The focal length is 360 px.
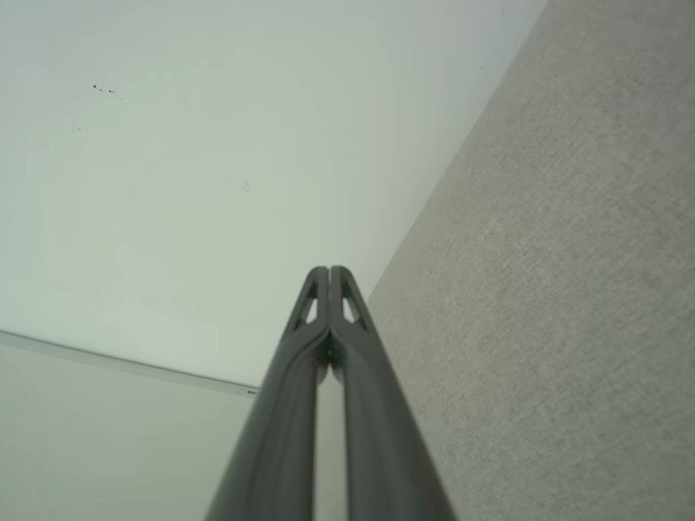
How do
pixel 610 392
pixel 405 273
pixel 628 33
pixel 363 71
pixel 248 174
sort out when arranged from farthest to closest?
pixel 248 174
pixel 363 71
pixel 405 273
pixel 628 33
pixel 610 392

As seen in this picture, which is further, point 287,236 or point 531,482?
point 287,236

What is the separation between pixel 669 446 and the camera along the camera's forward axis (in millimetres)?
140

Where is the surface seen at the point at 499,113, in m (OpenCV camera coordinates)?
(0.139, -0.135, 0.331)

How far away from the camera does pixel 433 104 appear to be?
0.550m

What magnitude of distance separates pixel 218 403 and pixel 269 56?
83.4cm

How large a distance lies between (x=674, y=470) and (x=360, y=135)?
53.8 centimetres

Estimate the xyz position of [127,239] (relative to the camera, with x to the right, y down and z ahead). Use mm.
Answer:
(-461, -43, 713)

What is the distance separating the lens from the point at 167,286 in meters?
0.791

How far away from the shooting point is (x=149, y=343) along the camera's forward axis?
912 mm

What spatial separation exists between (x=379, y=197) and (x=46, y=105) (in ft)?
1.932

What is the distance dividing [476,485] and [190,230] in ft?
2.136

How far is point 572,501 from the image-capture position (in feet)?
0.548

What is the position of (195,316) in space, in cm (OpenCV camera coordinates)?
(-37.3, 13.7, 85.0)

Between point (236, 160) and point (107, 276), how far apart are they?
0.446 metres

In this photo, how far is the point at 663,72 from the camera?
0.595 feet

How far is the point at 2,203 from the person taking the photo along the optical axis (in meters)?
0.647

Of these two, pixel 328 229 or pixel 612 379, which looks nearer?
pixel 612 379

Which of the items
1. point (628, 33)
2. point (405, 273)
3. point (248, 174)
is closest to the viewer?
point (628, 33)

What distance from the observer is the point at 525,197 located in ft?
0.837

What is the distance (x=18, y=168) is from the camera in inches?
24.20

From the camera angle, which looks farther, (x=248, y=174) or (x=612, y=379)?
(x=248, y=174)

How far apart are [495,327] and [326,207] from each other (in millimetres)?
464
